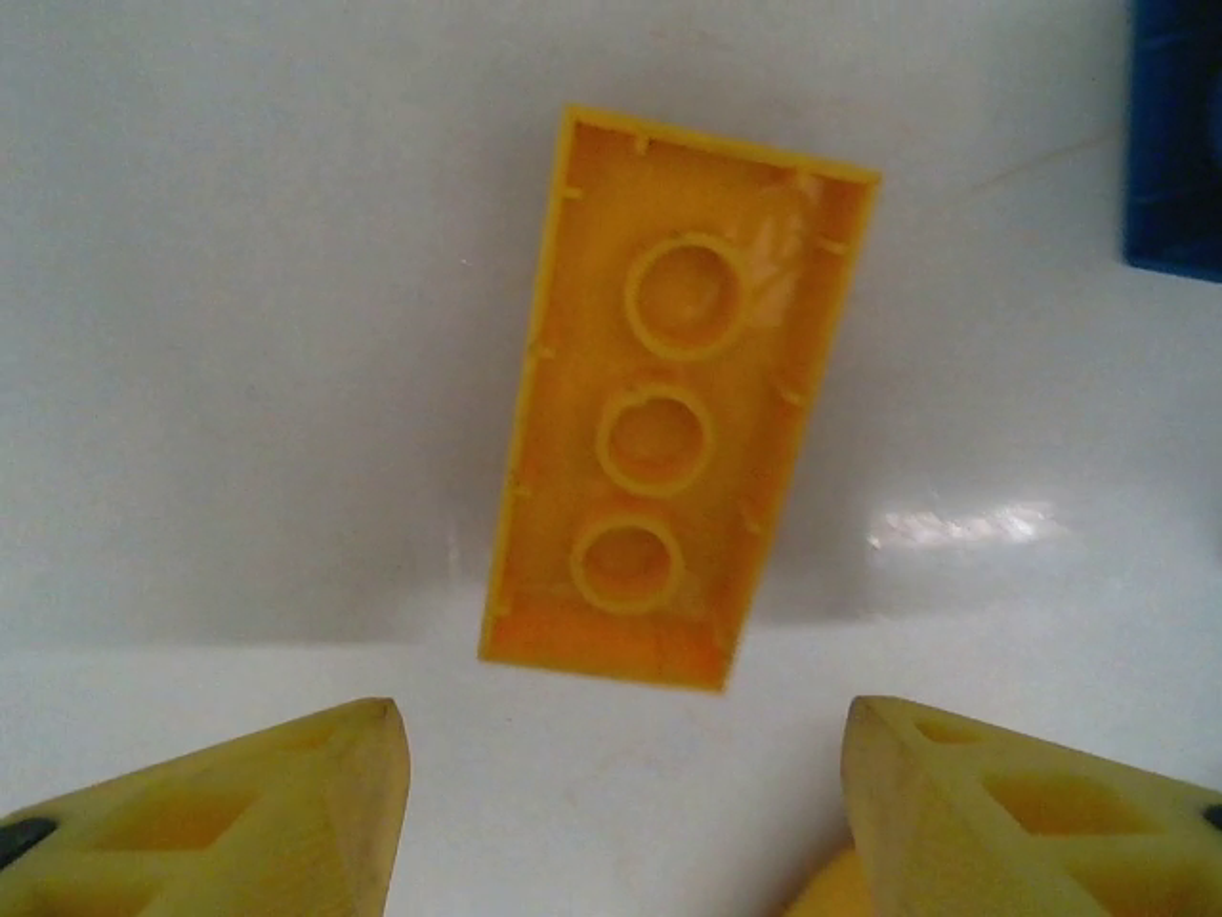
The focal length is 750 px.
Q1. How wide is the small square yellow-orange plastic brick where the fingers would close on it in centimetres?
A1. 3.0 cm

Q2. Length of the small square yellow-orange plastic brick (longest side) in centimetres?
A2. 6.3 cm

